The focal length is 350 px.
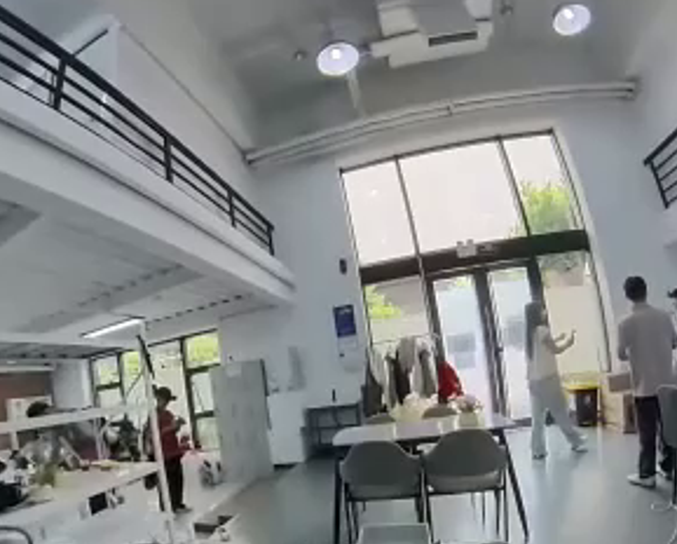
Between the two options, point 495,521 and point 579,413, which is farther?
point 579,413

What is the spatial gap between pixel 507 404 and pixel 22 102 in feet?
18.930

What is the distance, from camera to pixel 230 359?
537.3 centimetres

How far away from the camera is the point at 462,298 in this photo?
5.139 metres

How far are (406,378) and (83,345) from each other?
3882 millimetres

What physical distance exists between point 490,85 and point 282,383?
210.80 inches

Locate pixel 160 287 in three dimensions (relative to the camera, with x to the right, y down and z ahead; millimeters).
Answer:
(-1985, 91, 3755)

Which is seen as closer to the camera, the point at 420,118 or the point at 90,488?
the point at 90,488

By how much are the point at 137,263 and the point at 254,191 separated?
2805mm

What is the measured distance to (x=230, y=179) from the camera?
510.3 cm

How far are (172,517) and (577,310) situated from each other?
553.4 cm

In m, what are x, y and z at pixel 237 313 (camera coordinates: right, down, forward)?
(-1.595, 0.611, 5.546)

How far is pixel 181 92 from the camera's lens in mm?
4298

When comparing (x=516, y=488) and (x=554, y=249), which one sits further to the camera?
(x=554, y=249)

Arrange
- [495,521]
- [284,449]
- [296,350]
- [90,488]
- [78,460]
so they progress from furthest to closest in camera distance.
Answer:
[296,350] → [284,449] → [495,521] → [78,460] → [90,488]

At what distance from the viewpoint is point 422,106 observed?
5.213 m

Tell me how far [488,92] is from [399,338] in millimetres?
3755

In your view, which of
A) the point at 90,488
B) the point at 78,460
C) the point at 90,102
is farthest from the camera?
the point at 90,102

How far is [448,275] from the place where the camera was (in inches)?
207.14

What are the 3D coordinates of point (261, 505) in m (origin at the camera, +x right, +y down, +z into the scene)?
(-0.696, 2.200, 2.837)

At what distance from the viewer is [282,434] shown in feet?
14.732

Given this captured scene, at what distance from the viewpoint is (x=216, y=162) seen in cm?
479.6

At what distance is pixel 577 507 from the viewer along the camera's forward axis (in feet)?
6.436
